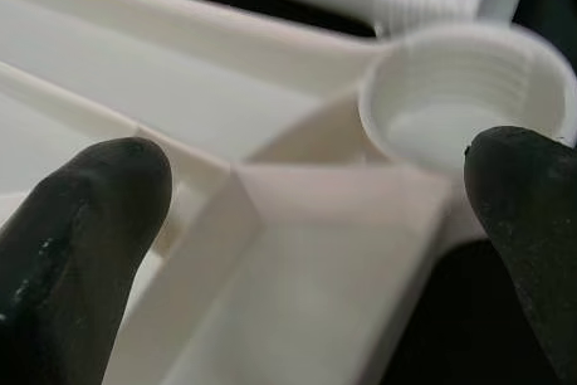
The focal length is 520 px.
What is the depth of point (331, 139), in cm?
16.0
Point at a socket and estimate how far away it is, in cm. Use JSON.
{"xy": [472, 98], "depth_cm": 15.9}
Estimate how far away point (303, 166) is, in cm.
15.3
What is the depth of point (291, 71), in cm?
18.8
